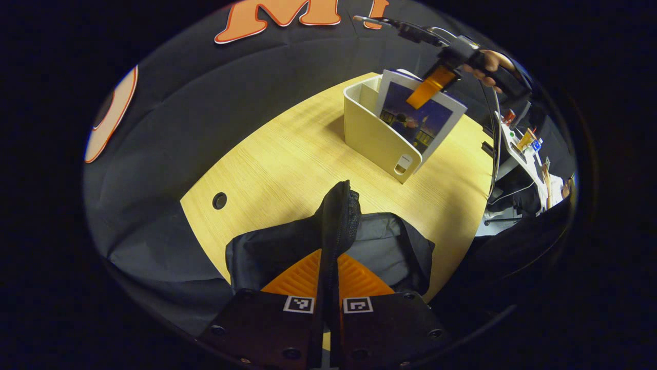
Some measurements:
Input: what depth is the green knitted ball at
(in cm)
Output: No green knitted ball in view, so I can't say.
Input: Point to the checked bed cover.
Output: I can't find the checked bed cover in this picture.
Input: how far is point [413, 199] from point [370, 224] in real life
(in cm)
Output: About 16.0 centimetres
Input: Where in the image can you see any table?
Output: [287, 154]
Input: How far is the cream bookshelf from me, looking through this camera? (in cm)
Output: About 37.0 centimetres
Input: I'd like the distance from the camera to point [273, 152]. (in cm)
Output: About 49.0 centimetres
